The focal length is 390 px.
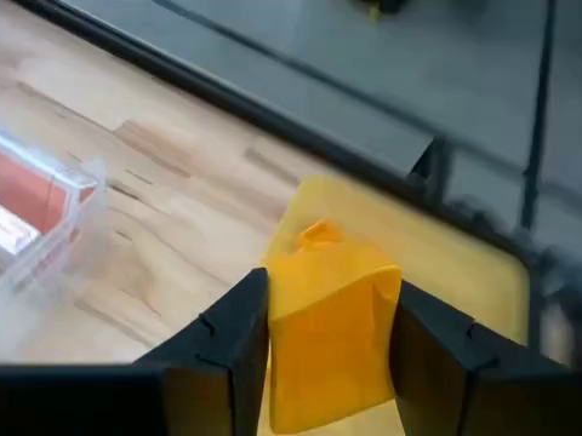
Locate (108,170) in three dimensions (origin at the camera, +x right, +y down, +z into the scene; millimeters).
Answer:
(-165, -43, 354)

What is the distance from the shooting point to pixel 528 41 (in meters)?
2.780

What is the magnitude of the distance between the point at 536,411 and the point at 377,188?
1.228ft

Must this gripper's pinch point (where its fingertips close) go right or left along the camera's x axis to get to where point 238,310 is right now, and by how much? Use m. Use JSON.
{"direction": "left", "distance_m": 0.020}

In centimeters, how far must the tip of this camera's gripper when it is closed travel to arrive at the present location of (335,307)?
2.1

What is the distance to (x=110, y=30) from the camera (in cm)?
44.5

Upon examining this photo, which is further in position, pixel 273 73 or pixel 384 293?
pixel 273 73

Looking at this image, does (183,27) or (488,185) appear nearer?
(488,185)

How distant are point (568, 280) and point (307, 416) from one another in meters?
0.384

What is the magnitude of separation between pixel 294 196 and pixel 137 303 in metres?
0.172

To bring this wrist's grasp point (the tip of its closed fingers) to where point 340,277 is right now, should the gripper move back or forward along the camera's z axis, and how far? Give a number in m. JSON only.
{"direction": "back", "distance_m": 0.019}

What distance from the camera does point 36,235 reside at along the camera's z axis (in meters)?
0.231

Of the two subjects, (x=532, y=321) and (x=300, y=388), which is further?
(x=532, y=321)

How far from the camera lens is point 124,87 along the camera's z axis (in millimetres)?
419

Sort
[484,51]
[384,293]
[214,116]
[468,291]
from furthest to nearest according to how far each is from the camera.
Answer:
[484,51] → [214,116] → [468,291] → [384,293]

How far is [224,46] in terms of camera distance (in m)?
1.993

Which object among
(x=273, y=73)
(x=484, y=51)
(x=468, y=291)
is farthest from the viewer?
(x=484, y=51)

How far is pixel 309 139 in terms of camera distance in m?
0.412

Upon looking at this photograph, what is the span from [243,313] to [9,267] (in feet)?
0.933

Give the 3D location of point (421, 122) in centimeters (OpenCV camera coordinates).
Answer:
(64.8, -47.3, 196.4)

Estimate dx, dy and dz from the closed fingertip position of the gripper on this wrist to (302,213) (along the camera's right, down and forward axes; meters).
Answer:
(0.001, -0.023, 0.264)

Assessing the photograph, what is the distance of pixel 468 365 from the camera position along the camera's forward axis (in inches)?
2.37

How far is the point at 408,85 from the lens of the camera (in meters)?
2.135

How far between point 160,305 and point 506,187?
6.186 ft

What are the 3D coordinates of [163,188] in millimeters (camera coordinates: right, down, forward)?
(-116, -27, 356)

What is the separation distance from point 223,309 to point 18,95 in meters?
0.419

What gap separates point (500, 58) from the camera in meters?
2.554
